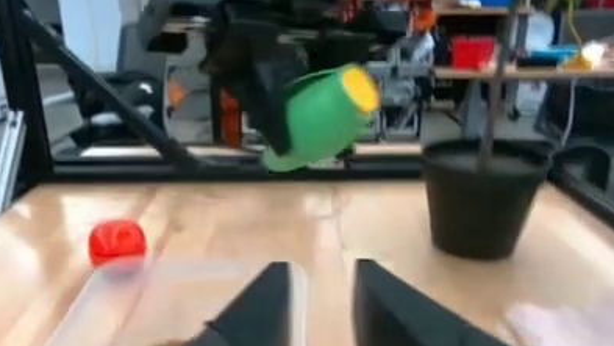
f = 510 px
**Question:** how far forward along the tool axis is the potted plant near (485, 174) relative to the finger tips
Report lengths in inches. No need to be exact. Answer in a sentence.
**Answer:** Moving straight along its axis, the tool tip reaches the level of the potted plant near (485, 174) after 13 in.

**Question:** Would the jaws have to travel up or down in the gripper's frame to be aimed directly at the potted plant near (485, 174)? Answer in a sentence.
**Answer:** In the end effector's frame, the vertical direction toward the potted plant near (485, 174) is down.

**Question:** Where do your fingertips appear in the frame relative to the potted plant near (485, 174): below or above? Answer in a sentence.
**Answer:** In the frame, the fingertips are below the potted plant near (485, 174).

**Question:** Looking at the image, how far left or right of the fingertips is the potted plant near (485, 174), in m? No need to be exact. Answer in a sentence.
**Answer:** Laterally, the potted plant near (485, 174) lies away from the gripper tips by 0.18 m right.

